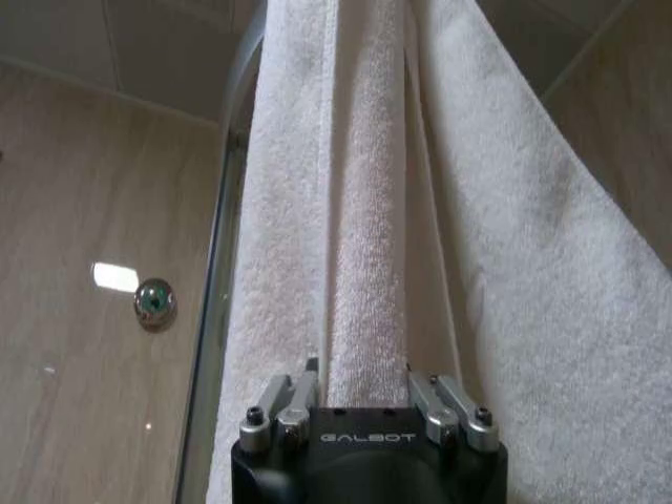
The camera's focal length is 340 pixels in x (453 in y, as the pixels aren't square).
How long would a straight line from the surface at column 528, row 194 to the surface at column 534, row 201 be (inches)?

Looks like 0.2 in.

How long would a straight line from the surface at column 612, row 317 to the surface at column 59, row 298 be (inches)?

Looks like 37.7 in.

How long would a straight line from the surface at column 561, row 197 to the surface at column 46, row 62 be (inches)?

Looks like 48.2 in.

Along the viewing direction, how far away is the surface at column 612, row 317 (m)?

0.174 m or so.

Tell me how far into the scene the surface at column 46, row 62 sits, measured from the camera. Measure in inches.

The surface at column 46, row 62 sits about 36.1 in away.

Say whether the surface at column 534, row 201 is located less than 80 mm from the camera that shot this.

no

